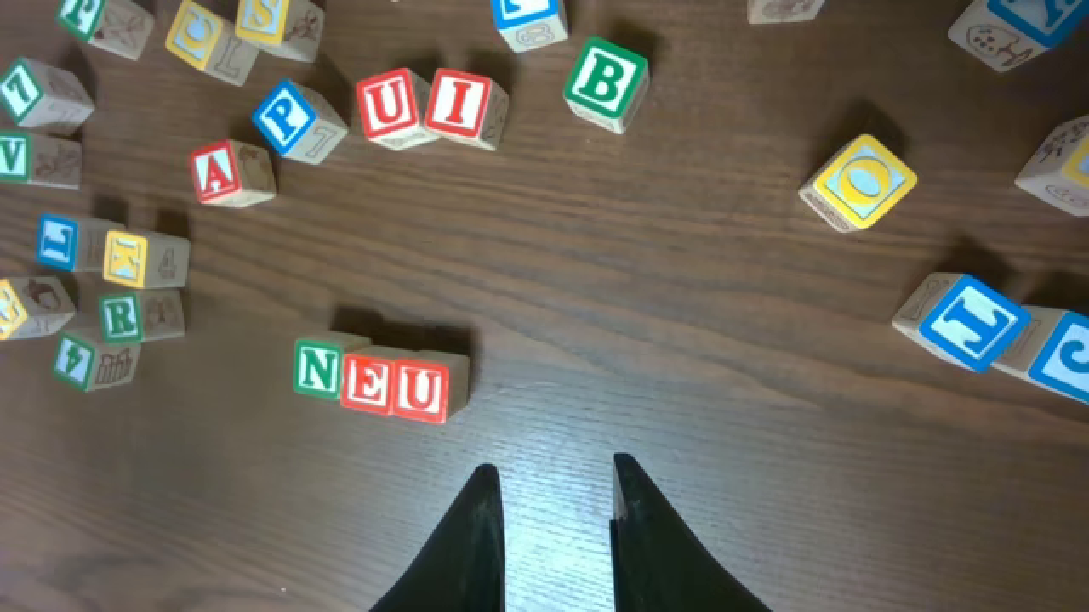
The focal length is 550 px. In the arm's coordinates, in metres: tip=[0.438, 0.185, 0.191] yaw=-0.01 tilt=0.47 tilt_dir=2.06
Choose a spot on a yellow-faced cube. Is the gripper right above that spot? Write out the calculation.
Yellow-faced cube: at (863, 181)
Spot straight below the gripper: (629, 363)
Offset right in the picture ≈ 0.098 m
Offset up in the picture ≈ 0.084 m
Picture right, in the arm's axes = (cos(yaw), sin(yaw)) = (cos(-0.01), sin(-0.01)) = (1.000, -0.010)
Picture up, in the arm's axes = (-sin(yaw), cos(yaw)) = (0.010, 1.000)
Move = offset right × picture right + offset up × picture up = 0.098 × (1.000, -0.010) + 0.084 × (0.010, 1.000) = (0.099, 0.083) m
New position = tip + move = (0.438, 0.185) + (0.099, 0.083) = (0.537, 0.268) m
Distance to move = √(0.099² + 0.083²) = 0.129 m
Lined up (within 0.02 m)? 0.129 ≥ 0.02, so no
